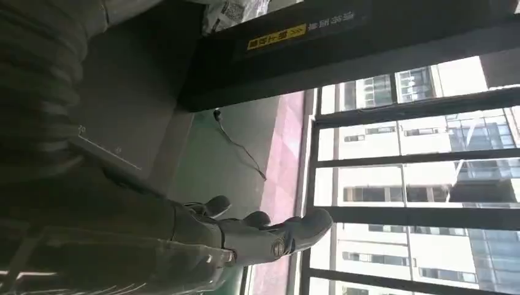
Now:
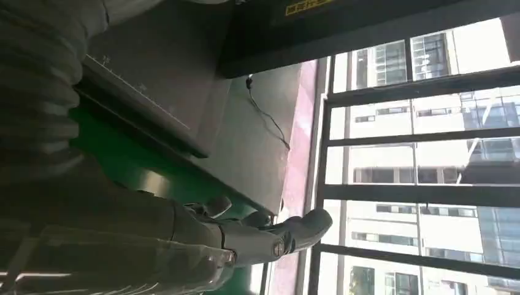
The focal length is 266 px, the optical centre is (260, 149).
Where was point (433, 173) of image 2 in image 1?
[423, 191]
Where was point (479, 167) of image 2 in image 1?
[466, 185]
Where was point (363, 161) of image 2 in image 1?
[353, 181]
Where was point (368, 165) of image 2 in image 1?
[359, 184]
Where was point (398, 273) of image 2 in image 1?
[392, 294]
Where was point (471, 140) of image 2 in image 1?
[457, 161]
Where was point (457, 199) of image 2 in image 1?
[446, 220]
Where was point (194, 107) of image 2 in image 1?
[148, 145]
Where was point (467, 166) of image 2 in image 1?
[455, 185]
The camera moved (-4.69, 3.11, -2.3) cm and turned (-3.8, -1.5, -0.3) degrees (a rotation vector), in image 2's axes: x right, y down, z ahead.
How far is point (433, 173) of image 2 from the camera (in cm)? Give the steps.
Same point in image 1: (423, 191)
Lens distortion: small
Corrected for the turn = (423, 191) rotated by (3.8, 1.5, 0.3) degrees = (431, 174)
Parallax in x = 431 - 433 = -2 px, too small to triangulate
Estimated depth ≈ 236.4 cm
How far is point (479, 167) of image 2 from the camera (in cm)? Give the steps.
Same point in image 1: (466, 185)
Lens distortion: small
Corrected for the turn = (466, 185) rotated by (3.8, 1.5, 0.3) degrees = (476, 169)
Parallax in x = 476 - 479 = -3 px, too small to triangulate
Estimated depth ≈ 222.9 cm
